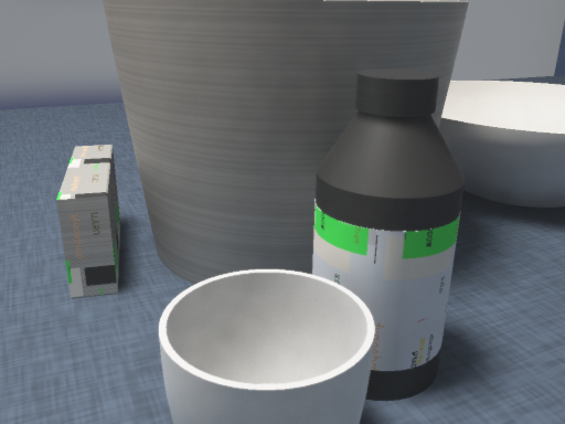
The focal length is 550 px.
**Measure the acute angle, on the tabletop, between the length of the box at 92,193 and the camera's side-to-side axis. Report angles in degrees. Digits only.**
75

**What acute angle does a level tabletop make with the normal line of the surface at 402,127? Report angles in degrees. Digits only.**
32

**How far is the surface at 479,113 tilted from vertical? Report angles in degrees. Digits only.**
39

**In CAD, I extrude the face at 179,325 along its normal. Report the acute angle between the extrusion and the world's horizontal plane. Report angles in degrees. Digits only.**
1

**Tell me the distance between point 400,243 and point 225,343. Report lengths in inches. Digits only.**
3.1

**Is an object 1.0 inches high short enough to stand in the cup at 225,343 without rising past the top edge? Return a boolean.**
true

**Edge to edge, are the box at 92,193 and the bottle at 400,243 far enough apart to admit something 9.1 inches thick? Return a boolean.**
false

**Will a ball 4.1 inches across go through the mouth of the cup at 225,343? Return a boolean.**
false

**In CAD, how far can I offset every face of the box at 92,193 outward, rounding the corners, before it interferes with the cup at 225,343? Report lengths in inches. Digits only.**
4.0

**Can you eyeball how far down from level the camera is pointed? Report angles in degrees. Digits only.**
22

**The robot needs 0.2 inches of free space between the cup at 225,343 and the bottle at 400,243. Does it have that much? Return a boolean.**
true

